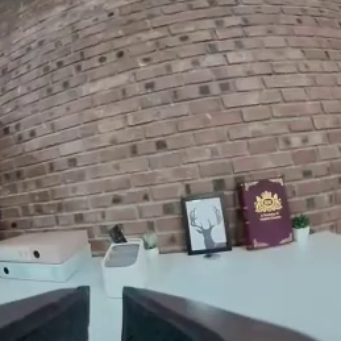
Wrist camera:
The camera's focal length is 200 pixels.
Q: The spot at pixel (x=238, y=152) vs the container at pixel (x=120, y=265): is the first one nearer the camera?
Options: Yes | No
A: No
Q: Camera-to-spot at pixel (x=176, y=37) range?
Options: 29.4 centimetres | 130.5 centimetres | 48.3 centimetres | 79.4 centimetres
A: 79.4 centimetres
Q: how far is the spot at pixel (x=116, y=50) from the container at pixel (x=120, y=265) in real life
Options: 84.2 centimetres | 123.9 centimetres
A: 84.2 centimetres
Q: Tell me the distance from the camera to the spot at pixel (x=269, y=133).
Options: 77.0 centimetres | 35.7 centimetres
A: 77.0 centimetres
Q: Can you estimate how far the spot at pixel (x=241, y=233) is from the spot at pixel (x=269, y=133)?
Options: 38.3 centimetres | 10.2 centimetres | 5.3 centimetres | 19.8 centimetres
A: 38.3 centimetres
